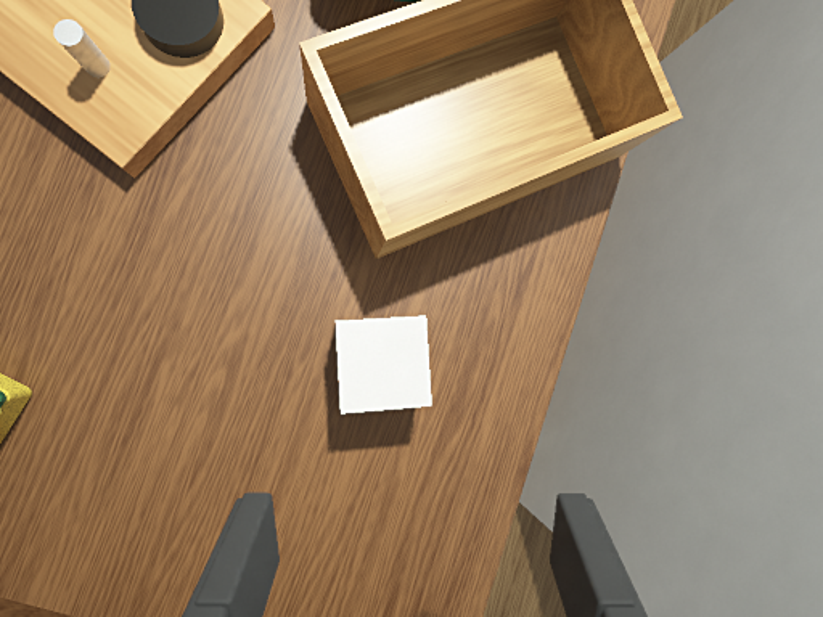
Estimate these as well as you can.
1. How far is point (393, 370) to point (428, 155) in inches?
5
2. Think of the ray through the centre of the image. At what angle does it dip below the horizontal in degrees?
81
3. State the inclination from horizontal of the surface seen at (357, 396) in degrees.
0
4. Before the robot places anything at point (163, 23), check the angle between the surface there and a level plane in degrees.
0
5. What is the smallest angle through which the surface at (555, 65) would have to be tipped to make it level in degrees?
0
